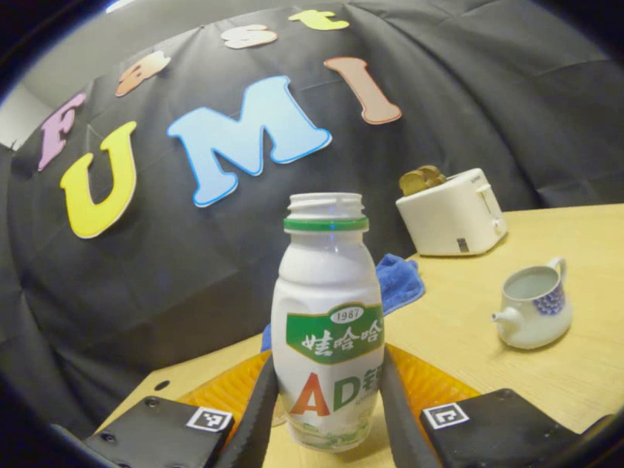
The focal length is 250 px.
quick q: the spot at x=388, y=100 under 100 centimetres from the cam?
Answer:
Yes
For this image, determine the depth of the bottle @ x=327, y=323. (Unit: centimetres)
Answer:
Roughly 9.2 centimetres
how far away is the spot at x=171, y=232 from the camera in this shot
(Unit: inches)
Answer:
Roughly 21.4 inches
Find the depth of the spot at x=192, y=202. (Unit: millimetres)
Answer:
Roughly 551 millimetres
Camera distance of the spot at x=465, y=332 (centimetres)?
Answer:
Roughly 23.9 centimetres
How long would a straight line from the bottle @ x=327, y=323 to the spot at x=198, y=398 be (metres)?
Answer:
Roughly 0.071 metres
